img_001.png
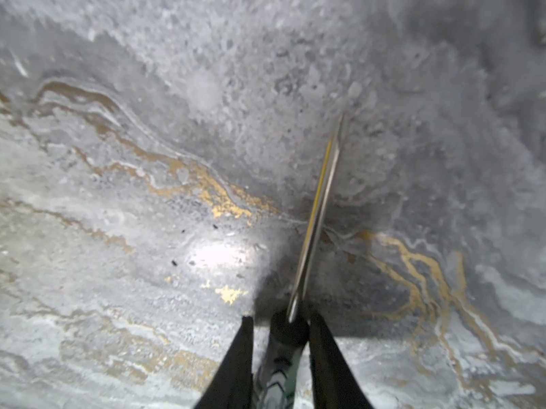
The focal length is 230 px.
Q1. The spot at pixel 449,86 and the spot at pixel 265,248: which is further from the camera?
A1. The spot at pixel 265,248.

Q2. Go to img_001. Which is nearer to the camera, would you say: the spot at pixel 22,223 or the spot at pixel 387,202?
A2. The spot at pixel 387,202.

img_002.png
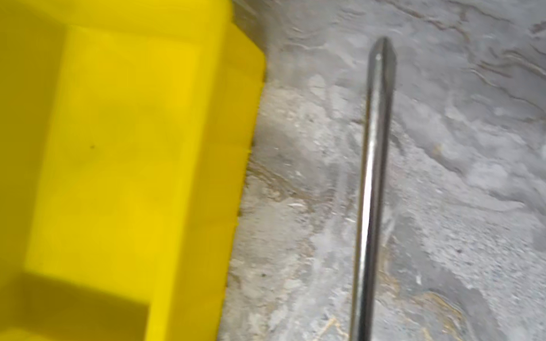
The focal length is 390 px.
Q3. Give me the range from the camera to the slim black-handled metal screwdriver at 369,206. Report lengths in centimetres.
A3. 8.3 cm.

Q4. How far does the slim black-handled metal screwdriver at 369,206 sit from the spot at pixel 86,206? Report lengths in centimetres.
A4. 28.5 cm.

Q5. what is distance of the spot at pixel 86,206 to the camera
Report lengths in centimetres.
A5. 32.3 cm.

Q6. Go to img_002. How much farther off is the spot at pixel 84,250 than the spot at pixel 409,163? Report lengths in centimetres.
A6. 8.4 cm.

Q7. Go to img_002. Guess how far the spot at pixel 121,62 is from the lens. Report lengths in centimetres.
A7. 31.9 cm.

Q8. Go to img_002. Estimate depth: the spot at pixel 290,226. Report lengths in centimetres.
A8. 26.5 cm.

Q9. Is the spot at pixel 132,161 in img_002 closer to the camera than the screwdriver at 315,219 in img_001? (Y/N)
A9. N.

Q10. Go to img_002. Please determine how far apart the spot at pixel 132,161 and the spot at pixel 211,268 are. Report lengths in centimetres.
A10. 10.7 cm.

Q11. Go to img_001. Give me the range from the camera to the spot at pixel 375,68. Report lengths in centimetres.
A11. 6.5 cm.

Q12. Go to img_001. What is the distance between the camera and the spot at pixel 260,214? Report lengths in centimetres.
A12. 8.6 cm.

